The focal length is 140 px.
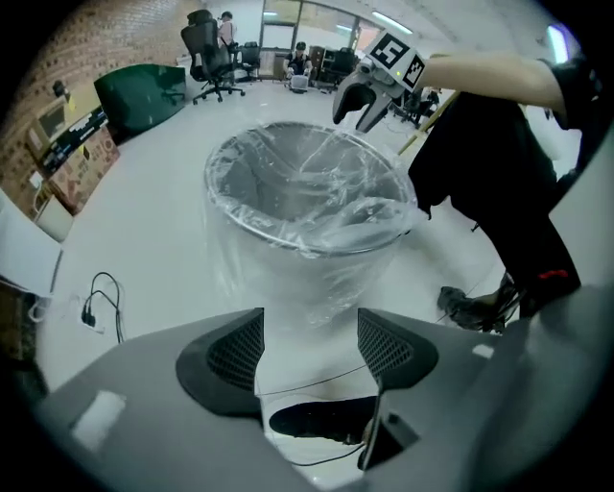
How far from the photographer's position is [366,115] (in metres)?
0.209

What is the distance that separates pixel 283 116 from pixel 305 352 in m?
1.339

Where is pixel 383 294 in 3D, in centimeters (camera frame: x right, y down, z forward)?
(22.8, 16.2, 40.1)

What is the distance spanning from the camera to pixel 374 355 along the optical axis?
0.072m

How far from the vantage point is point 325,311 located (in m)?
0.360

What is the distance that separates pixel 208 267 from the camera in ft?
1.192

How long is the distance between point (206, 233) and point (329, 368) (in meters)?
0.530

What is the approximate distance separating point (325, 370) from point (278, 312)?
0.643 ft

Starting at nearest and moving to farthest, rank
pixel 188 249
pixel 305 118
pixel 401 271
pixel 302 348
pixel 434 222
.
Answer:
pixel 302 348
pixel 188 249
pixel 401 271
pixel 434 222
pixel 305 118

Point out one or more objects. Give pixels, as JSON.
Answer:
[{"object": "basket", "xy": [308, 231]}, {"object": "clear trash bag", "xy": [305, 183]}]

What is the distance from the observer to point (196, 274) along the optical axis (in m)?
0.349

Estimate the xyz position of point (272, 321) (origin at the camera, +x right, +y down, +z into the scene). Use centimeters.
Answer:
(-9.0, 20.1, 33.3)

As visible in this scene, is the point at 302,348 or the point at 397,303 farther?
the point at 397,303

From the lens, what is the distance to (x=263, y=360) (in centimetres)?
28.8

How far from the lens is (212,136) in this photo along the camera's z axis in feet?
2.208

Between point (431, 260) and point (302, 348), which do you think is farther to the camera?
point (431, 260)

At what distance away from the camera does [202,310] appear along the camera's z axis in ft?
1.023

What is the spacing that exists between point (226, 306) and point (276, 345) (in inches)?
6.40
